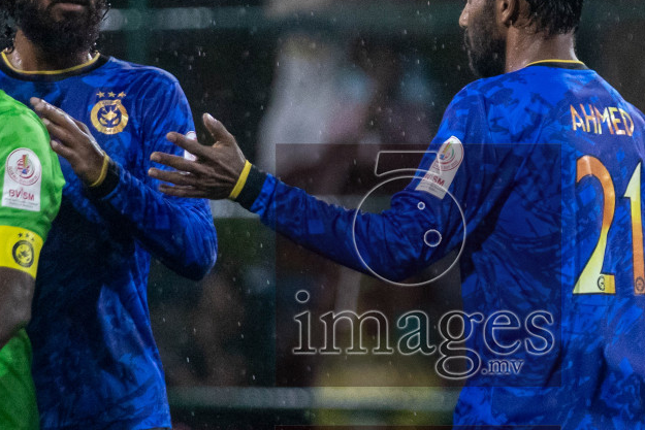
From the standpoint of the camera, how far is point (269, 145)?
90.2 ft

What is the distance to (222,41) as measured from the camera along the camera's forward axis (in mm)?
27894

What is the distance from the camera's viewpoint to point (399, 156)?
1995cm

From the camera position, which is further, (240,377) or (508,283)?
(240,377)

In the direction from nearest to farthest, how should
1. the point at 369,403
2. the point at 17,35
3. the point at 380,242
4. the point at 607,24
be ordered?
the point at 380,242
the point at 17,35
the point at 369,403
the point at 607,24

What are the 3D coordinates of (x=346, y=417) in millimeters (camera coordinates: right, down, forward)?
(147, 1254, 24276)

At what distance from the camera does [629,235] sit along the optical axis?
26.8ft

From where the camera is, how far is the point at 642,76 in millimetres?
32828

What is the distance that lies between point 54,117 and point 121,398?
97 centimetres

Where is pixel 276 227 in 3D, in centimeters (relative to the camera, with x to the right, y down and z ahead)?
(-9, 3, 802)

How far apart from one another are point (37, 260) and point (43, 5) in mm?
1477

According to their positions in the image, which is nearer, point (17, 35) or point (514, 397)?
point (514, 397)

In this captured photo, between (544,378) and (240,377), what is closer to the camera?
(544,378)

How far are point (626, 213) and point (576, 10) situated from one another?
51 centimetres

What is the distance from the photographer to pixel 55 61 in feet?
30.9

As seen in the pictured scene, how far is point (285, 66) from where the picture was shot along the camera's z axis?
27.7 metres

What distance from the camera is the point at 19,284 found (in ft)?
25.1

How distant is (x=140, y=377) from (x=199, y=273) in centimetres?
28

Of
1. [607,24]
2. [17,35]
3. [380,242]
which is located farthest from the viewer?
[607,24]

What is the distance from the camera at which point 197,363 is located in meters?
24.5

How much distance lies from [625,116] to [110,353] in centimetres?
151

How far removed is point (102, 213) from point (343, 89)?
1803 cm

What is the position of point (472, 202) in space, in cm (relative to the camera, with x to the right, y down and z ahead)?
(31, -3, 807)
